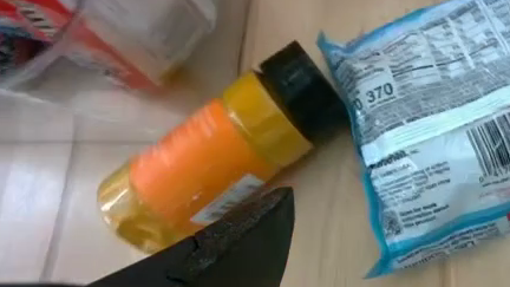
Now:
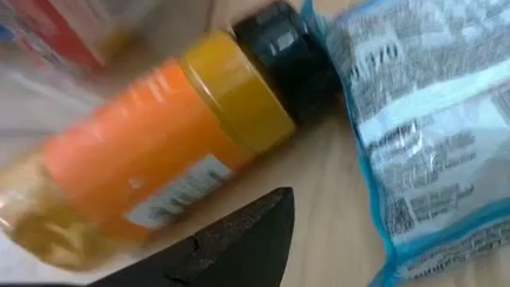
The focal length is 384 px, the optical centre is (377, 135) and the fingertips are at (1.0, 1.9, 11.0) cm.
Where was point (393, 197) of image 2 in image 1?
[387, 208]
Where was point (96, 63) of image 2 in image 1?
[157, 88]
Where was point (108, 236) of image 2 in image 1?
[179, 233]
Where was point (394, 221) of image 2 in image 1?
[387, 226]
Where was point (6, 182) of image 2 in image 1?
[108, 193]
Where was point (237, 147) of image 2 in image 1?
[267, 164]
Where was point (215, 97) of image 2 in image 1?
[248, 129]
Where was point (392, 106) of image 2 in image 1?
[387, 135]
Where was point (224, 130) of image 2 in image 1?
[256, 153]
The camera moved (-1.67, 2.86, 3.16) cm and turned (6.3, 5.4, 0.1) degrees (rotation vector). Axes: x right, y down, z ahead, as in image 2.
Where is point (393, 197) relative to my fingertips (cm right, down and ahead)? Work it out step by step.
In image 1: (387, 208)
Lens distortion: small
Without the rotation = (387, 208) rotated by (-6.3, -5.4, -0.1) degrees = (351, 253)
Parallax in y = 253 − 197 = 56 px
Pixels from centre = 253 − 135 = 118 px
Depth = (focal length × move down − pixels from centre × move ahead) ÷ parallax = (384 × 2.86 − 118 × 3.16) ÷ 56 = (1098.24 − 372.88) ÷ 56 = 725.36 ÷ 56 = 13.0 cm
Right of the camera = (x − centre x) × depth ÷ focal length = (393 − 377) × 13.0 ÷ 384 = 0.5 cm
Down from the camera = (y − centre y) × depth ÷ focal length = (197 − 135) × 13.0 ÷ 384 = 2.1 cm
From the fingertips = (right, down, depth) − fingertips = (0.5, 2.1, 13.0) − (1.0, 1.9, 11.0) = (-0.5, 0.2, 2.0) cm
Is that point where the fingertips would close? no
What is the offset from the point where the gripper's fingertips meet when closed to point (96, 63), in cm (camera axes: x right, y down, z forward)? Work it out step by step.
In image 1: (157, 88)
Lens distortion: small
Without the rotation = (157, 88) rotated by (-6.3, -5.4, -0.1) degrees = (108, 129)
Parallax in y = 129 − 63 = 66 px
Pixels from centre = 129 − 135 = -6 px
Depth = (focal length × move down − pixels from centre × move ahead) ÷ parallax = (384 × 2.86 − (-6) × 3.16) ÷ 66 = (1098.24 − (-18.96)) ÷ 66 = 1117.2 ÷ 66 = 16.9 cm
Right of the camera ≈ -12.5 cm
Down from the camera ≈ -3.2 cm
From the fingertips = (right, down, depth) − fingertips = (-12.5, -3.2, 16.9) − (1.0, 1.9, 11.0) = (-13.5, -5.1, 5.9) cm
Is that point where the fingertips would close? no
